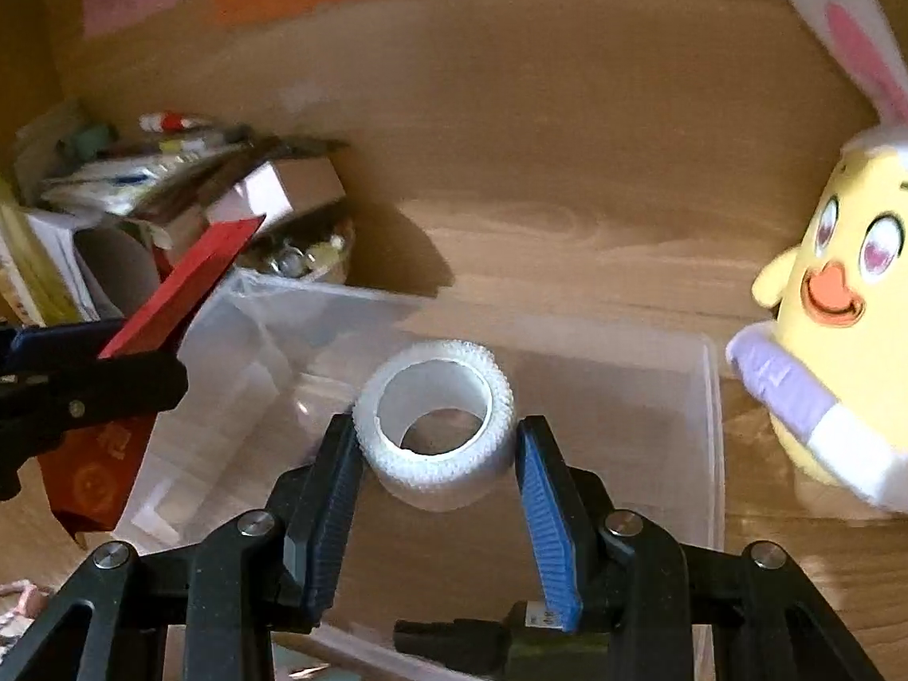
width of the white tape roll?
=> I'd estimate 3.7 centimeters.
How far into the scene is the red packet near (91, 472), counting from the camera?
=> The camera is 12.0 centimeters from the red packet near (91, 472).
